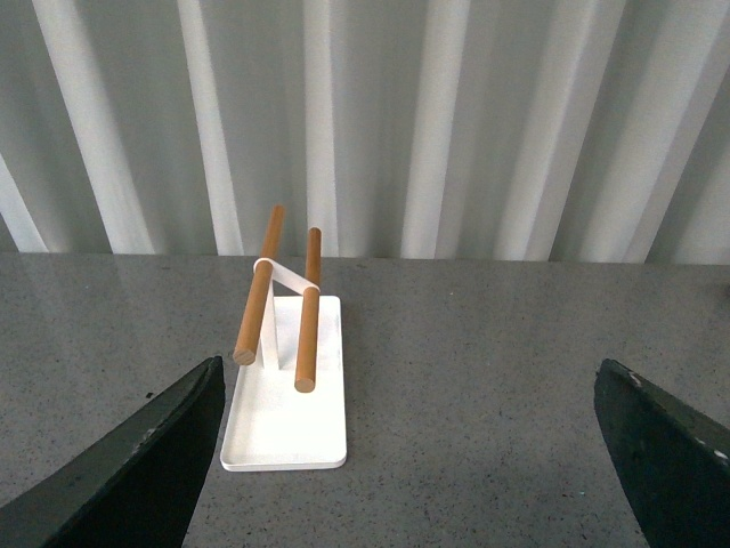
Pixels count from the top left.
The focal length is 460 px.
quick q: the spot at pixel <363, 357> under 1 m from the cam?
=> Yes.
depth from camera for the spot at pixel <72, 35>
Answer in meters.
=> Roughly 0.519 m.
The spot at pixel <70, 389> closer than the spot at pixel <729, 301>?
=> Yes.
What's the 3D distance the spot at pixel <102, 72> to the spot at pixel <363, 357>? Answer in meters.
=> They're about 0.467 m apart.
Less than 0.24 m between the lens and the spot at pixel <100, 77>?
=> No.
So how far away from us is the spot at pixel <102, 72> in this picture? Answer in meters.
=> About 0.549 m from the camera.
